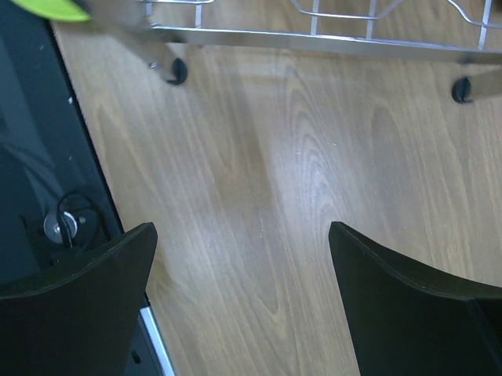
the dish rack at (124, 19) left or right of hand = Left.
